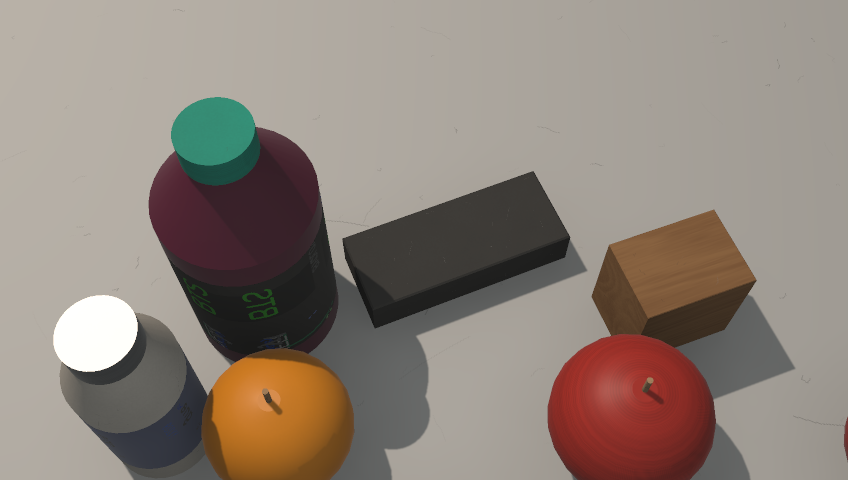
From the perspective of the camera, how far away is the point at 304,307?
0.42 meters

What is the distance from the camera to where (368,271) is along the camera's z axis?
45.6cm

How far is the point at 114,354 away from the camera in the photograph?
345mm

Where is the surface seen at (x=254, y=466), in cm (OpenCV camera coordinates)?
(-6.7, 8.9, 38.3)

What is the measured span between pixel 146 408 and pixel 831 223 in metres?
0.34

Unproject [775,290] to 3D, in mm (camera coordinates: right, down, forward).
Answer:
(172, 25, 475)

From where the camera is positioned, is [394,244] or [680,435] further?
[394,244]

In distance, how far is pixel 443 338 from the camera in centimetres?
46.3

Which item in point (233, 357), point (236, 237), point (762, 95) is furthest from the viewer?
point (762, 95)

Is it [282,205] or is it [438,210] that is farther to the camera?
[438,210]

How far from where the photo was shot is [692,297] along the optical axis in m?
0.41

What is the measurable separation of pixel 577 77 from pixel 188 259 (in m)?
0.26

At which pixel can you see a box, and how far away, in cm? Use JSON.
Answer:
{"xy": [455, 248], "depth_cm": 46.2}

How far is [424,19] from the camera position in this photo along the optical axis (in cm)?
56.1

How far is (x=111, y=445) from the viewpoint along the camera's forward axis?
1.294 ft

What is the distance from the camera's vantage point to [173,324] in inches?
18.39

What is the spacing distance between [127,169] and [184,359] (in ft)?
0.53

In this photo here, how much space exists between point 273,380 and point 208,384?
0.241 ft
